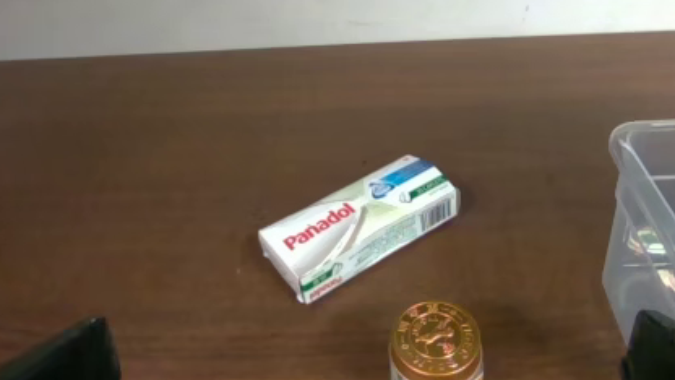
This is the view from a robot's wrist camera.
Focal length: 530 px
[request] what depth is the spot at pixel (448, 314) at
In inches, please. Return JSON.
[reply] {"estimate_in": 9.3}
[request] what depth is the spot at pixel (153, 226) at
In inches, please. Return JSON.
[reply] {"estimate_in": 15.3}
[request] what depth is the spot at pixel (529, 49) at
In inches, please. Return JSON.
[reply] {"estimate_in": 22.1}
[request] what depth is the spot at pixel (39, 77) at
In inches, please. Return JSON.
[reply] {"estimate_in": 24.5}
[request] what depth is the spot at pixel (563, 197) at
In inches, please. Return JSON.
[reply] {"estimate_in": 14.4}
